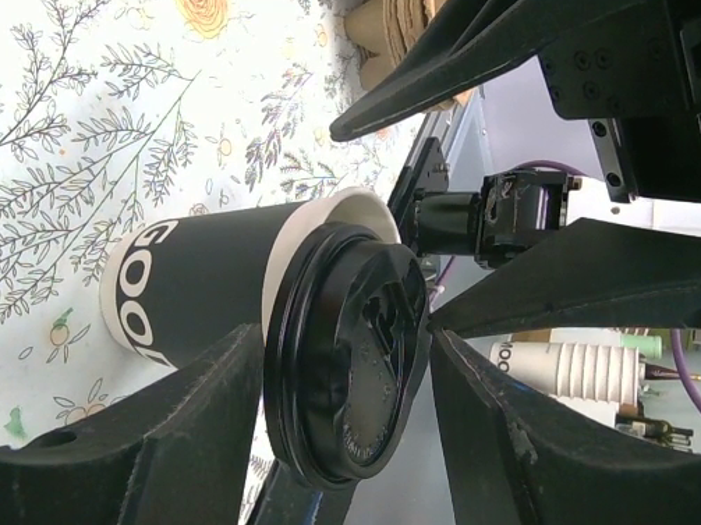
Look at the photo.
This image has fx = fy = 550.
Operator: Which is farther from the spot the photo was taken from, the surface at (650, 128) or the surface at (85, 393)?
Robot: the surface at (85, 393)
Operator: Which object has the greater depth, the surface at (586, 272) or the surface at (98, 78)?
Robot: the surface at (98, 78)
Operator: How far away from the viewer does the surface at (559, 59) sit?
Robot: 17.9 centimetres
